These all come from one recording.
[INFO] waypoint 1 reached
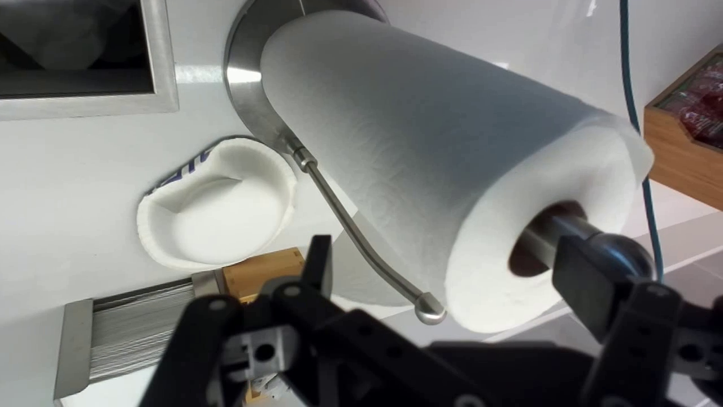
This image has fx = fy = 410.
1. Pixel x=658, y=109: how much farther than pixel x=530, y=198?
Approx. 52.0 centimetres.
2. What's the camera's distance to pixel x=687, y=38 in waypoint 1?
Approx. 64.6 centimetres.
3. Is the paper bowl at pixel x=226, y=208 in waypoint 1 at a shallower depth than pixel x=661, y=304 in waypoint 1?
No.
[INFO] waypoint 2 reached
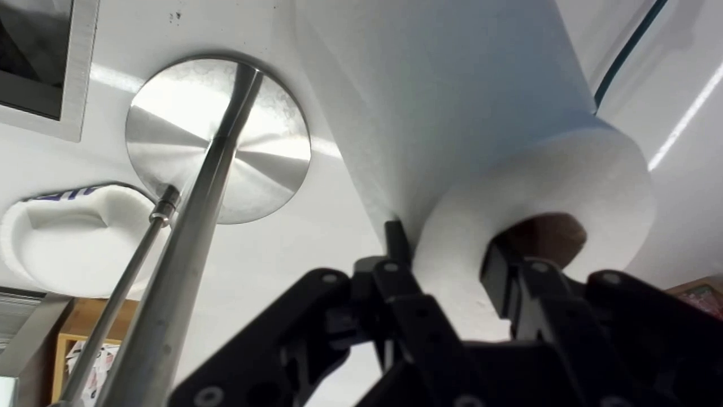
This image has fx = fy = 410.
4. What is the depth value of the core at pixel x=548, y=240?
Approx. 14.5 centimetres.
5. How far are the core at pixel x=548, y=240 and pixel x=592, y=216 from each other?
Approx. 1.6 centimetres.
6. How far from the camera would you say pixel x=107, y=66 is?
Approx. 35.9 centimetres.
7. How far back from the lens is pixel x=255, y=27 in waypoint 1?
Approx. 34.5 centimetres.
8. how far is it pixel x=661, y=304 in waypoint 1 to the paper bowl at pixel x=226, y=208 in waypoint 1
Approx. 34.8 centimetres.
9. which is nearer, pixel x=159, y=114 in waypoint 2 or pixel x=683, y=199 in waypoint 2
Pixel x=159, y=114 in waypoint 2.
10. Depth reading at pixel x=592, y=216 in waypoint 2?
Approx. 14.0 centimetres.
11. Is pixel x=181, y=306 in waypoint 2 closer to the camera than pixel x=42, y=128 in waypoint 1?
Yes.
